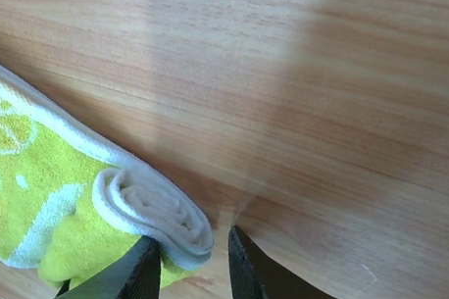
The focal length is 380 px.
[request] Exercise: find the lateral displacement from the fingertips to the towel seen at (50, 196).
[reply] 6.3 centimeters to the left
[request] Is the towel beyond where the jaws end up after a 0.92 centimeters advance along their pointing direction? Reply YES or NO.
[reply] YES
